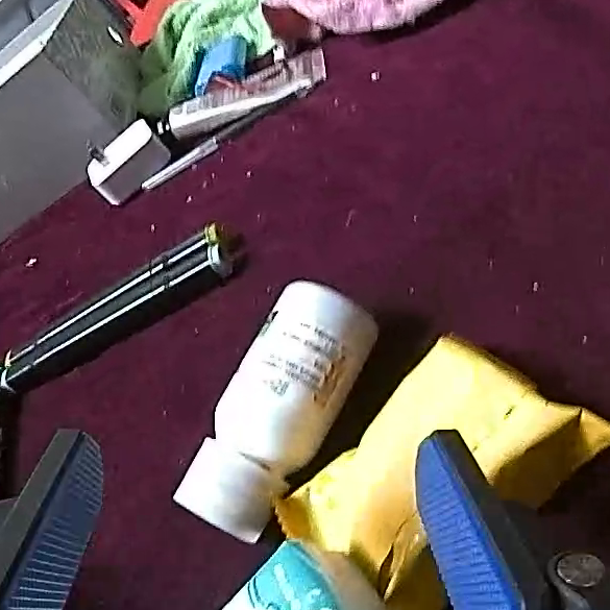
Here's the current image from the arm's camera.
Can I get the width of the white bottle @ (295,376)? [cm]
3.2 centimetres

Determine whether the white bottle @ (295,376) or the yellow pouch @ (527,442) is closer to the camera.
The yellow pouch

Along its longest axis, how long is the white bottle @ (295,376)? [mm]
76 millimetres

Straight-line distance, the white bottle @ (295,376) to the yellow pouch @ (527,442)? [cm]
7.1 centimetres

